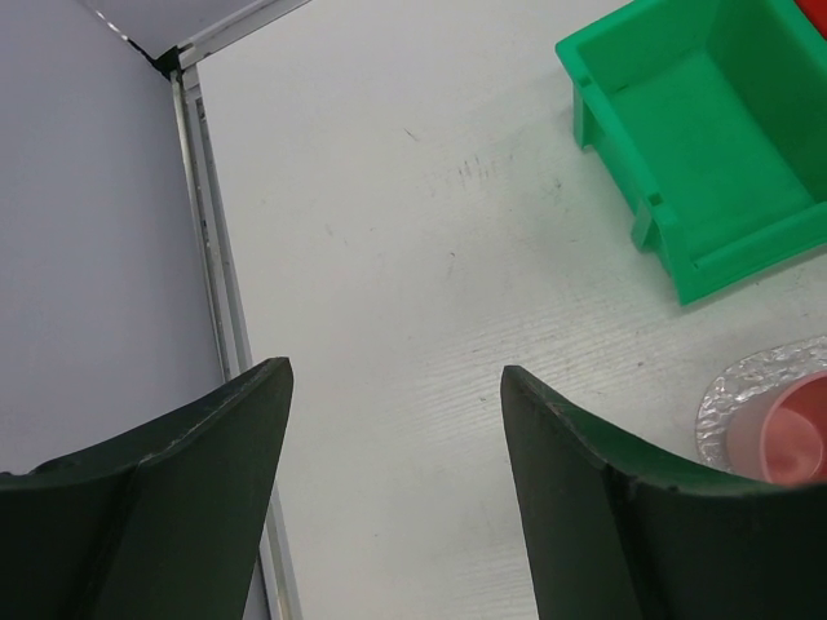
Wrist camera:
> fingers to the green plastic bin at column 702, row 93 how far
Reply in plain English.
The distance from the fingertips to the green plastic bin is 13.8 inches.
